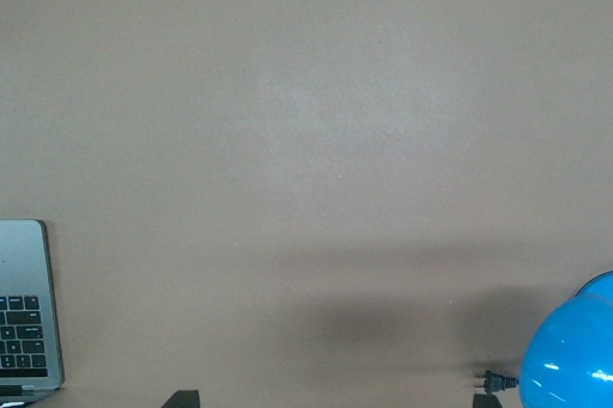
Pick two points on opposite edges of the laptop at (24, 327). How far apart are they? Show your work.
Actual span ≈ 22.6 cm
Endpoints: (24, 220), (24, 400)
Span in the image = 400 - 220 = 180 px
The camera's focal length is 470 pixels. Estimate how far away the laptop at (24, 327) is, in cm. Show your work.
Distance = focal length * actual span / span in the image = 470 * 22.6 / 180 = 59.0 cm
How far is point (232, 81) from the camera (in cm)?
53.0
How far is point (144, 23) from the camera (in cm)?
51.9
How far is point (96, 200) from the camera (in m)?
0.55
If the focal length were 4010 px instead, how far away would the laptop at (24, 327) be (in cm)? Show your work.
Distance = focal length * actual span / span in the image = 4010 * 22.6 / 180 = 503.5 cm
